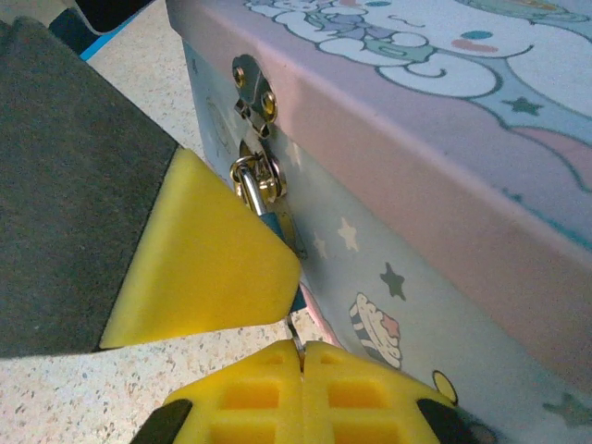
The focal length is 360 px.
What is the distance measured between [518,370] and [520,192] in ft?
0.08

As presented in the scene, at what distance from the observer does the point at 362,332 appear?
0.09 m

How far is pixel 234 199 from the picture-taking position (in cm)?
6.7

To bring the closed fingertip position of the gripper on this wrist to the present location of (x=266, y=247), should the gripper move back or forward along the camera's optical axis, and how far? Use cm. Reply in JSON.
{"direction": "back", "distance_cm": 1.8}

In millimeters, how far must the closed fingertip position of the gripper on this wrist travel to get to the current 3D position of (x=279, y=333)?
82

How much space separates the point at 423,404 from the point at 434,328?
13 mm

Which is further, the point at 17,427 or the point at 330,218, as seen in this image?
the point at 17,427

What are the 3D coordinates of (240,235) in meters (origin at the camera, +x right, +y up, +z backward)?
(-0.011, -0.002, -0.070)

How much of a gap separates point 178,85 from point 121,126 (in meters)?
0.33

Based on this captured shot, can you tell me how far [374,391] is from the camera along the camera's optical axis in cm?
7.1

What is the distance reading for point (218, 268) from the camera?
67 mm

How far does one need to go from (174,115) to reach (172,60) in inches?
4.25

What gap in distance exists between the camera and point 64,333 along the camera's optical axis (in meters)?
0.05

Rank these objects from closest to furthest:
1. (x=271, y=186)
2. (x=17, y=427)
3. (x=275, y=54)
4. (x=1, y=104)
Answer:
1. (x=1, y=104)
2. (x=275, y=54)
3. (x=271, y=186)
4. (x=17, y=427)

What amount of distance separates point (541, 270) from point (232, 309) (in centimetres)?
5.2

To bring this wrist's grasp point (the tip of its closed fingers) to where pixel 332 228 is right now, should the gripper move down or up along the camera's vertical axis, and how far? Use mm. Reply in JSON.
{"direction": "up", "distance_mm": 34}

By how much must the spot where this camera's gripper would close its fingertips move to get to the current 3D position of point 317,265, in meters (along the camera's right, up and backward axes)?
(0.004, 0.024, -0.003)

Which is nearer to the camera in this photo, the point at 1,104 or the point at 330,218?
the point at 1,104

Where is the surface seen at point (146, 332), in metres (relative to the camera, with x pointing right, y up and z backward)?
(-0.024, -0.017, -0.058)

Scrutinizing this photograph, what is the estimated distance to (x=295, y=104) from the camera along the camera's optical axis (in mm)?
70

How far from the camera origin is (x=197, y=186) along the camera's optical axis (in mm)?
61

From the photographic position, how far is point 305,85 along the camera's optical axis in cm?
6.5

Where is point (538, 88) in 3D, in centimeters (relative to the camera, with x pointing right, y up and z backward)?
(3.9, 2.2, -5.8)

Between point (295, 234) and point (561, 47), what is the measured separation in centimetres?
7.1

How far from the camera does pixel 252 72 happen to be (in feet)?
0.27

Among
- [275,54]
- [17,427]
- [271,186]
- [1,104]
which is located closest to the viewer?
[1,104]

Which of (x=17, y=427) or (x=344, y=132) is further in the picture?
(x=17, y=427)
